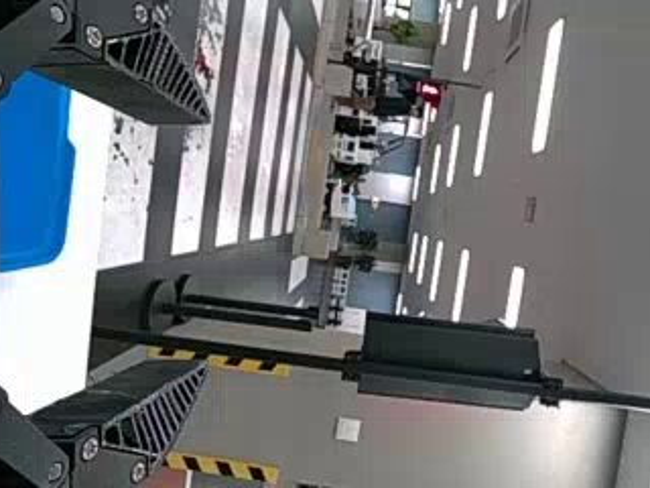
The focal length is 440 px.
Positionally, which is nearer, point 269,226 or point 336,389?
point 336,389

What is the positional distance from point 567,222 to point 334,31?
5.087 metres

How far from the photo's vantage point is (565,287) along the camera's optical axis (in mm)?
3086

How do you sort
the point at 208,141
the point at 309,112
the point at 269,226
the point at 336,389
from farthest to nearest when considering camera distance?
the point at 309,112, the point at 269,226, the point at 208,141, the point at 336,389

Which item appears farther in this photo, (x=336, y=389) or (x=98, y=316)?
(x=336, y=389)

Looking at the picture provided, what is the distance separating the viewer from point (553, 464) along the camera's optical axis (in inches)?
88.48

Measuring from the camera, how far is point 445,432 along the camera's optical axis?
7.552 feet

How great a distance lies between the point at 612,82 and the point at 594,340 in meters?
1.737

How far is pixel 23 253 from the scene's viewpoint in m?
0.426

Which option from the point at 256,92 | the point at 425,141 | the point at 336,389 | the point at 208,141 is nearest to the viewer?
the point at 336,389

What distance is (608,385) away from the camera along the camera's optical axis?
2.400m

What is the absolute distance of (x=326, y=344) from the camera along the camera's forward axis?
2601mm

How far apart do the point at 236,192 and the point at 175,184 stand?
109.7 centimetres

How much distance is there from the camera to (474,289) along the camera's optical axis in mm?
5483

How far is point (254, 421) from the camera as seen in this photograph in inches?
94.70

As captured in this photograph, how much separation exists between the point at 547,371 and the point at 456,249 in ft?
13.772

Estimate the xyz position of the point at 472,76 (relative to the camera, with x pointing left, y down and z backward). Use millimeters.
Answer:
(-2489, -2837, -7190)

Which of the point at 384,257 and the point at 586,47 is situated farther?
the point at 384,257

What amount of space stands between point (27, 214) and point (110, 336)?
139.0 centimetres

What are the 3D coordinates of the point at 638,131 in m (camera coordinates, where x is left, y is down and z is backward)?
(-1.861, -0.672, -2.425)

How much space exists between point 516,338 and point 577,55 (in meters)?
2.850

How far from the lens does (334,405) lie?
2.360 metres

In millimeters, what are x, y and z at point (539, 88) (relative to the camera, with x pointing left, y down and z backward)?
(-2117, -1540, -4139)
